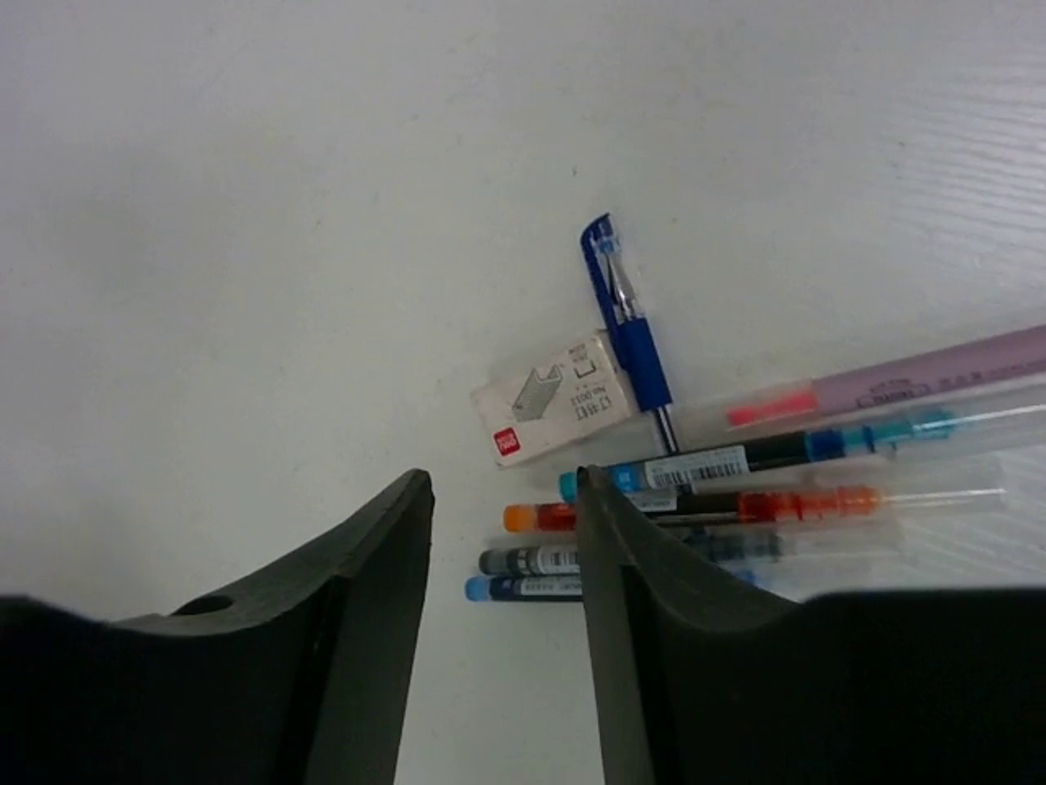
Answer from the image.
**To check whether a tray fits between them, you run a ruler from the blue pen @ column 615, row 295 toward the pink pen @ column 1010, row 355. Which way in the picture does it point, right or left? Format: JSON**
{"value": "right"}

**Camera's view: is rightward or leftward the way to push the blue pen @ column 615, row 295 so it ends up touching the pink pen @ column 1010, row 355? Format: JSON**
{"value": "rightward"}

